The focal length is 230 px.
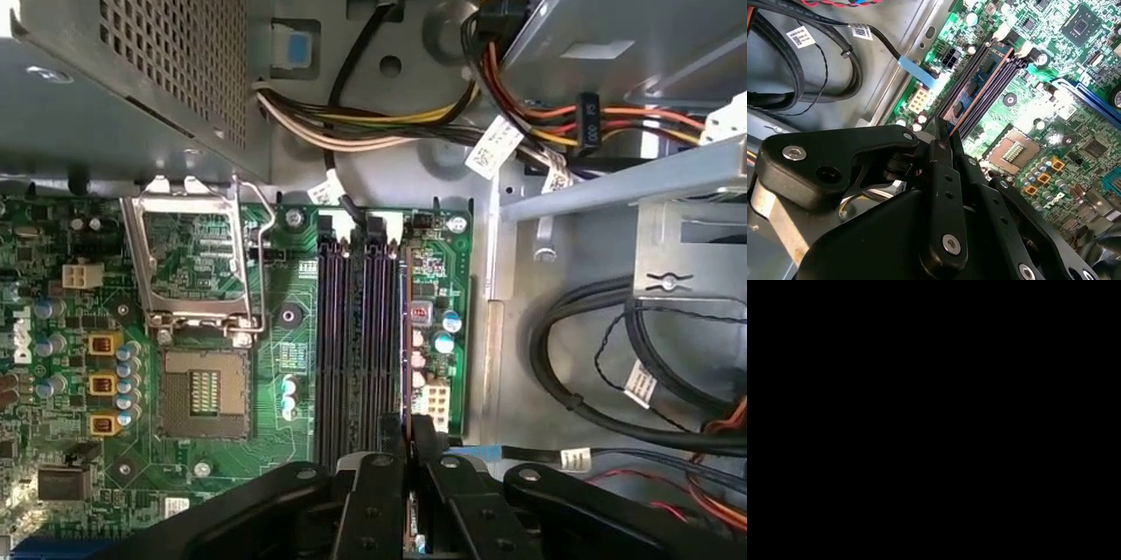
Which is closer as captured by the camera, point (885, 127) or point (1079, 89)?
point (885, 127)

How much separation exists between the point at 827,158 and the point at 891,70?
0.463 feet

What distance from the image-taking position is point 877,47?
0.189m

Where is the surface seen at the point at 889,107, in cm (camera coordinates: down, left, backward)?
(-2.9, 4.0, -20.8)

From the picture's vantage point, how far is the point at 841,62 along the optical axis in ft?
0.637

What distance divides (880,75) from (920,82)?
0.039 metres

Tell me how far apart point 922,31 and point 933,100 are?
54 millimetres

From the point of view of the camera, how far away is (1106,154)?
22.8 cm

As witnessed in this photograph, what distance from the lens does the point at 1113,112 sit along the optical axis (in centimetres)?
19.7

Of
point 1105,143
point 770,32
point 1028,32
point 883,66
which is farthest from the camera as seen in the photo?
point 1105,143

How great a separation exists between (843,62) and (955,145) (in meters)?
0.127

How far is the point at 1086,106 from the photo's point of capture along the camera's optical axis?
0.203 meters

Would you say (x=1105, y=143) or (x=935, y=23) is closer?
(x=935, y=23)

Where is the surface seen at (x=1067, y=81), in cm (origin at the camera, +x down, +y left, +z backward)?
(-4.5, -10.3, -17.5)

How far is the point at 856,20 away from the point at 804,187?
161 mm

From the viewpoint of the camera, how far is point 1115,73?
0.624ft

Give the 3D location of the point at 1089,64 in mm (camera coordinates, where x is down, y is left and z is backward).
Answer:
(-61, -127, -186)

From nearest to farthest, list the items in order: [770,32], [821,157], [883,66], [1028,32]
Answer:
[821,157] < [770,32] < [1028,32] < [883,66]

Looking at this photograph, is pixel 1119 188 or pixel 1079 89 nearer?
pixel 1079 89

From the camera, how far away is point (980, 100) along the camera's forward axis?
192mm

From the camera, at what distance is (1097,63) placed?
18.6cm

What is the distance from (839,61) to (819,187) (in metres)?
0.160

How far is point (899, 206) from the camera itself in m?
0.077
